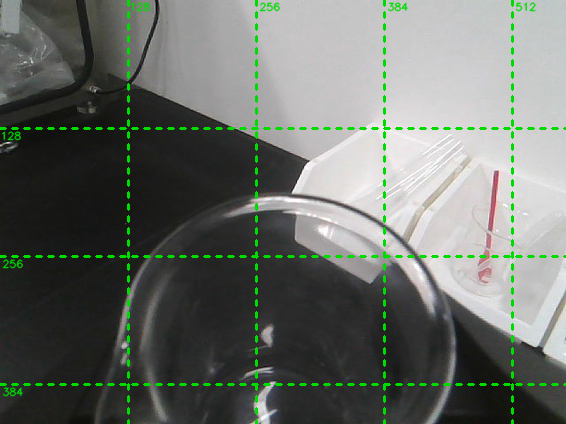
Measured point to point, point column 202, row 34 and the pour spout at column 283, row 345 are 85.6cm apart.
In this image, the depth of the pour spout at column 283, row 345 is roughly 11.6cm.
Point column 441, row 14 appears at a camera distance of 59.3cm.
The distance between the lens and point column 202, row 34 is 87.4cm.
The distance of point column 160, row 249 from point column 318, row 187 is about 52.1cm.
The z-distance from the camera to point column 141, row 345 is 9.2cm.
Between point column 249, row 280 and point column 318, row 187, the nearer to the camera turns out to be point column 249, row 280.
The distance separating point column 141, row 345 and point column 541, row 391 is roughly 7.4cm.
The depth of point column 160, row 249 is 10.3cm.
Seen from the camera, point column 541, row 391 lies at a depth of 7.1cm.
